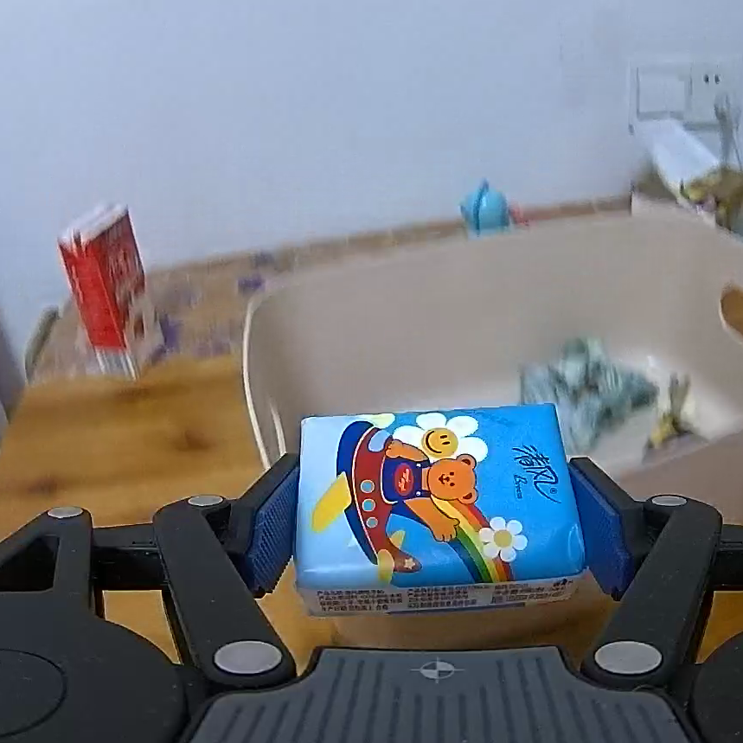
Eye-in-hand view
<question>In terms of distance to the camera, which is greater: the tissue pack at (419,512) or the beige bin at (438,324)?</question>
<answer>The beige bin lies farther out.</answer>
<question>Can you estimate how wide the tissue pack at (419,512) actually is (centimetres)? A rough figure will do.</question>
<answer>Looks like 6 cm.</answer>
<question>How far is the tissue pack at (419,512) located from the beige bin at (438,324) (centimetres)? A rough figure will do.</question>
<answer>Around 27 cm.</answer>
